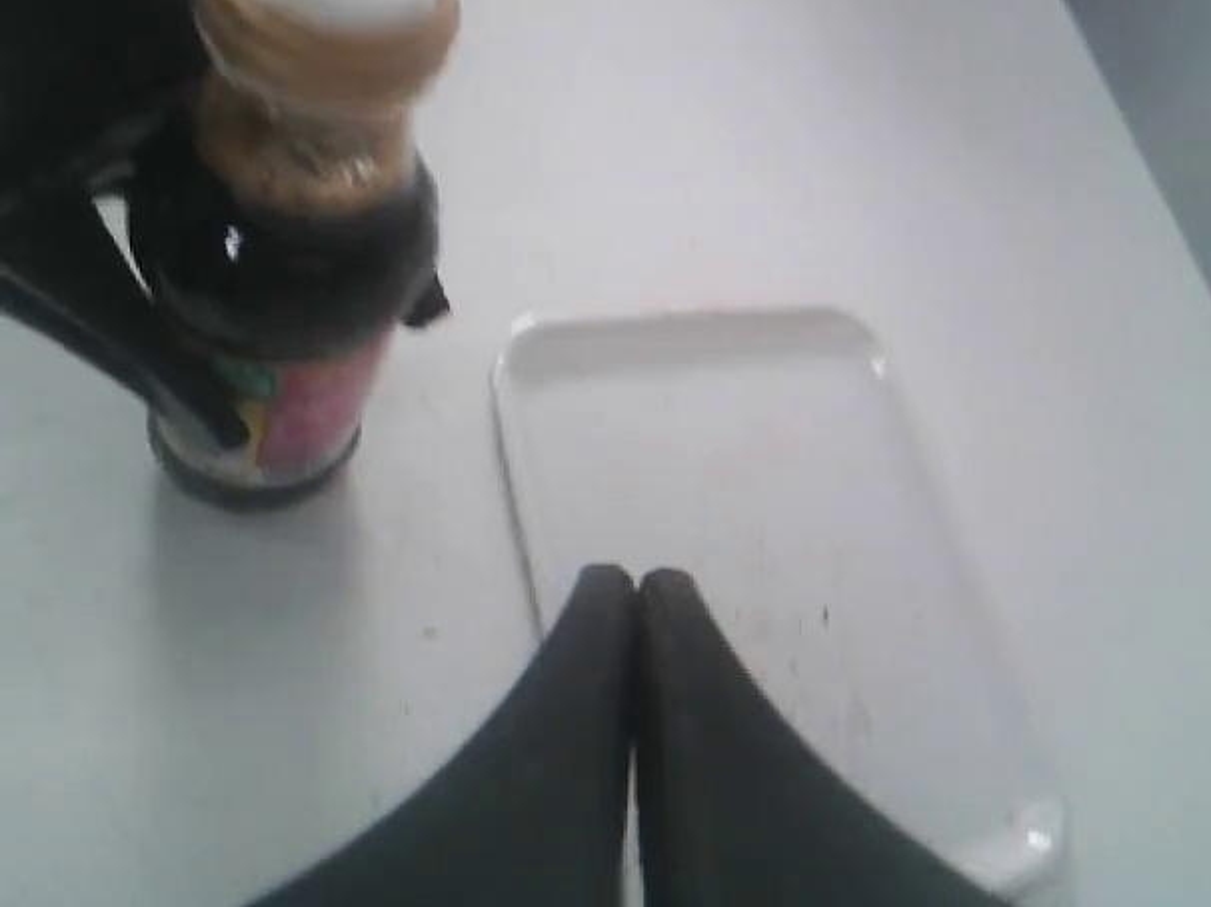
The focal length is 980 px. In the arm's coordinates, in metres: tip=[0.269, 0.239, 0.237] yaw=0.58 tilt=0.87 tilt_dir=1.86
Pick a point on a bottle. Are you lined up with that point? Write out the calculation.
Bottle: pixel (282, 288)
Where the gripper would land if it went straight down: (380, 792)
Error right in the picture ≈ -0.050 m
Error up in the picture ≈ 0.086 m
Picture right, in the arm's axes = (cos(yaw), sin(yaw)) = (cos(0.58), sin(0.58)) = (0.836, 0.548)
Picture up, in the arm's axes = (-sin(yaw), cos(yaw)) = (-0.548, 0.836)
Move = error right · picture right + error up · picture up = -0.050 · (0.836, 0.548) + 0.086 · (-0.548, 0.836) = (-0.089, 0.044) m
New position = tip + move = (0.269, 0.239) + (-0.089, 0.044) = (0.180, 0.283) m
Distance to move = √((-0.089)² + 0.044²) = 0.099 m
Lined up (within 0.02 m)? 0.099 ≥ 0.02, so no
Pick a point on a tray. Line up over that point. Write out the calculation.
Tray: pixel (880, 468)
Where the gripper would land if it went straight down: (380, 792)
Error right in the picture ≈ 0.200 m
Error up in the picture ≈ 0.139 m
Picture right, in the arm's axes = (cos(yaw), sin(yaw)) = (cos(0.58), sin(0.58)) = (0.836, 0.548)
Picture up, in the arm's axes = (-sin(yaw), cos(yaw)) = (-0.548, 0.836)
Move = error right · picture right + error up · picture up = 0.200 · (0.836, 0.548) + 0.139 · (-0.548, 0.836) = (0.091, 0.226) m
New position = tip + move = (0.269, 0.239) + (0.091, 0.226) = (0.360, 0.465) m
Distance to move = √(0.091² + 0.226²) = 0.244 m
Lined up before moving (within 0.02 m)? 0.244 ≥ 0.02, so no
